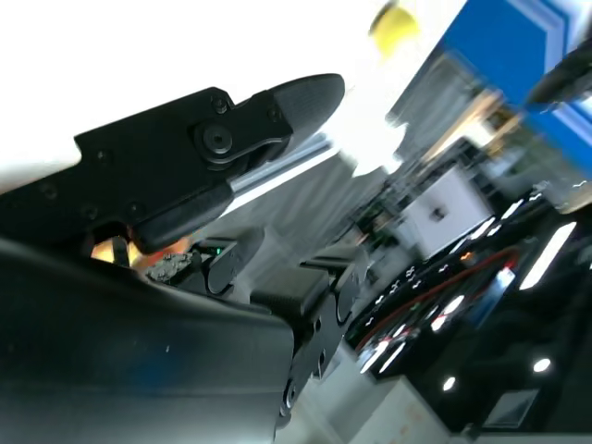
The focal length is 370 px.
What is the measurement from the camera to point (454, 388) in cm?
389.8

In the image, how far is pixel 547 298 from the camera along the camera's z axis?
3.88 m

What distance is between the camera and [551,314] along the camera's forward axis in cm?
368.1

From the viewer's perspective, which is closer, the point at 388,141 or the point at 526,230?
the point at 388,141

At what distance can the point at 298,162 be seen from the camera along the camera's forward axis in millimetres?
620

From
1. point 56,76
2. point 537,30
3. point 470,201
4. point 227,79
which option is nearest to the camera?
point 56,76

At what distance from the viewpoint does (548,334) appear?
3.53 metres

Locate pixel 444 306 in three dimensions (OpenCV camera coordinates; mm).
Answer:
(1918, 1077, 4778)

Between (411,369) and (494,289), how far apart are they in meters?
1.45

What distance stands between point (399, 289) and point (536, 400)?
2.46 metres

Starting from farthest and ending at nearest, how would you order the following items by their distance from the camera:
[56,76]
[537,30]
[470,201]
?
[470,201] > [537,30] > [56,76]

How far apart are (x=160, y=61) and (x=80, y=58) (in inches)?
2.34

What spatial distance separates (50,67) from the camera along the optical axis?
21.7cm

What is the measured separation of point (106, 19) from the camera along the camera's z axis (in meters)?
0.22

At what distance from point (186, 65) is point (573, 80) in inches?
12.30

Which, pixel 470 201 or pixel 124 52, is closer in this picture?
pixel 124 52

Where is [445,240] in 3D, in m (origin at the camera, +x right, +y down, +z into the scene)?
(0.808, 0.084, 2.004)

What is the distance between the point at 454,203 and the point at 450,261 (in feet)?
11.98

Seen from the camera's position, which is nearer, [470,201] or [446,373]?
[470,201]

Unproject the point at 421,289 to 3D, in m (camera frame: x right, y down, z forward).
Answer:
(1.810, 0.963, 5.370)

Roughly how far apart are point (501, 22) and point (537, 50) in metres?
0.15

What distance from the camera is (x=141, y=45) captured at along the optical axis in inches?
9.88

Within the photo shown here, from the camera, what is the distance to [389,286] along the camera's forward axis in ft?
17.93
